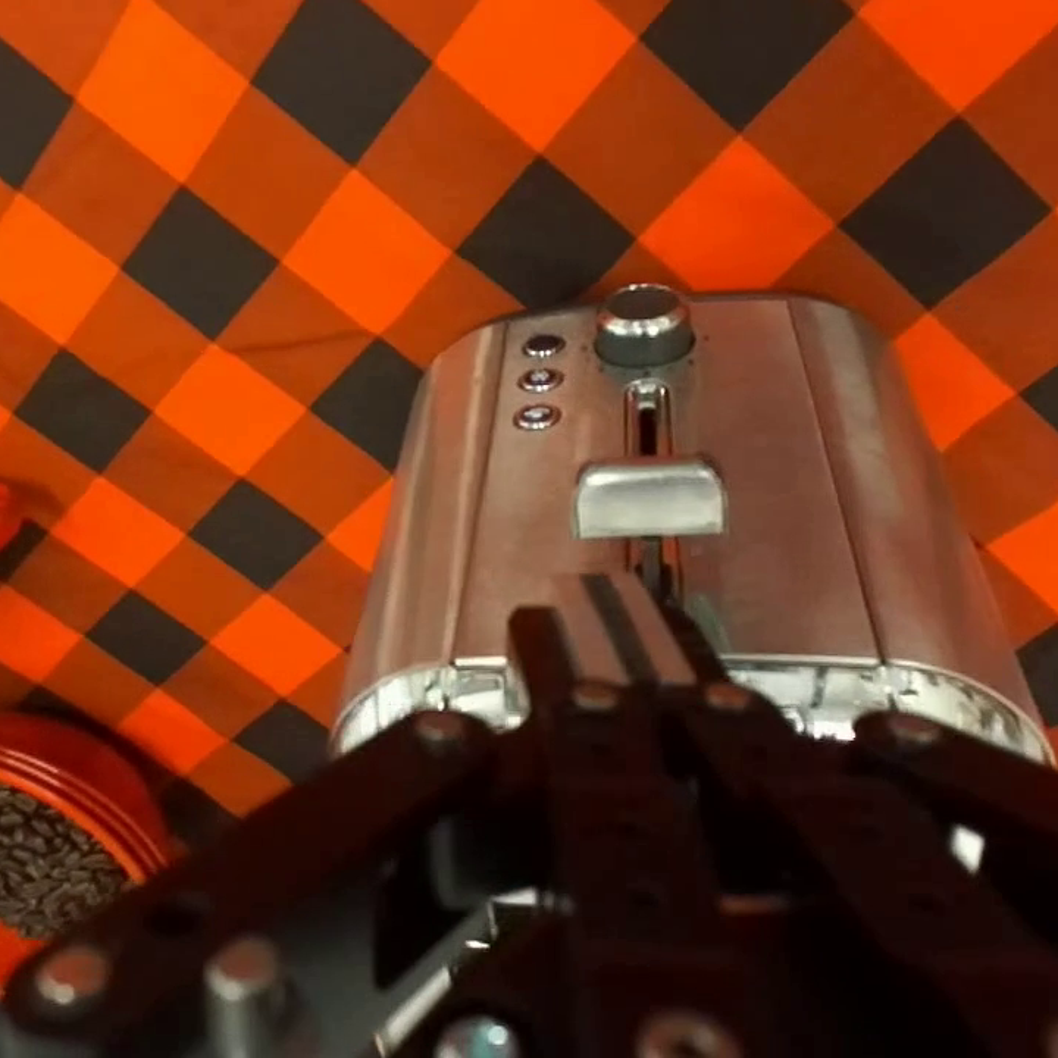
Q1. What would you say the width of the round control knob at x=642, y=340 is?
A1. 2.5 cm.

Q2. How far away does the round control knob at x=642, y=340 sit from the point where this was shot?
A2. 30.4 cm.

